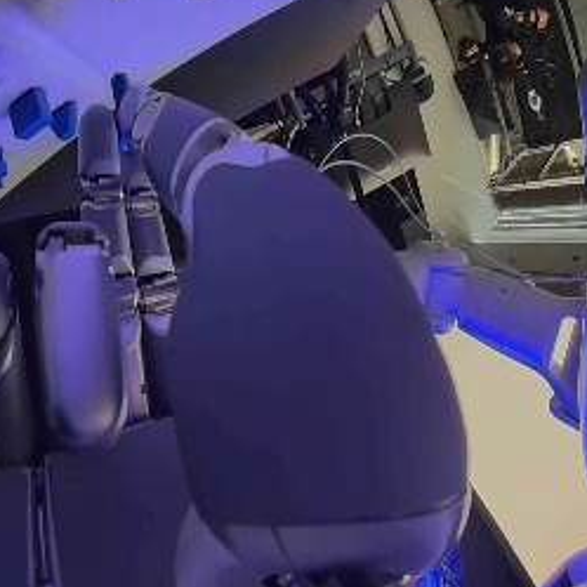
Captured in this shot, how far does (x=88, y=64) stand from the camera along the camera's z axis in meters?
0.136

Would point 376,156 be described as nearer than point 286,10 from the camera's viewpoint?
No

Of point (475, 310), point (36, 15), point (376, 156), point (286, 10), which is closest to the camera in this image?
point (36, 15)

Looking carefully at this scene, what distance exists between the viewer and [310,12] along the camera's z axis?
0.917ft

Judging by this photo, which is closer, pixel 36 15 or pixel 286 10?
pixel 36 15

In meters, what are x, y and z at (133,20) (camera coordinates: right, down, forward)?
(-0.080, -0.116, 0.126)

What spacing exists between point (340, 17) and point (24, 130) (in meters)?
0.370

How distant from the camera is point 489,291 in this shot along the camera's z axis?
1.475 feet

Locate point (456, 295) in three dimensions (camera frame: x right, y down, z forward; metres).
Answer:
(0.256, 0.010, 0.482)

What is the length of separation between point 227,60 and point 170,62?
0.095 metres

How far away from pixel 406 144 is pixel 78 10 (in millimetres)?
1617

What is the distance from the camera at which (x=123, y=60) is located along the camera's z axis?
0.157m

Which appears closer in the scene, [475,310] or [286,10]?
[286,10]

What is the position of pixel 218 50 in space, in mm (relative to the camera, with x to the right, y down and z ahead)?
(-62, -178, 250)

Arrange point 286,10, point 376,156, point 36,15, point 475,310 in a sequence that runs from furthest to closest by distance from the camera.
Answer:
point 376,156 → point 475,310 → point 286,10 → point 36,15

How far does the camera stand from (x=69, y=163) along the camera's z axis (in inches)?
10.55

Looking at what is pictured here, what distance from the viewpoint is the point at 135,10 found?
0.120 meters

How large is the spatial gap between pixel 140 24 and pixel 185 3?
0.094 feet

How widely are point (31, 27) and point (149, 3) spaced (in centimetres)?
6.2

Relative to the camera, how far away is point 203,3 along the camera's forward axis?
0.505 ft

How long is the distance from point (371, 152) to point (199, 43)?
1.440 m

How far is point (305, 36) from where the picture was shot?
346 mm

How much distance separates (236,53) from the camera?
11.03 inches
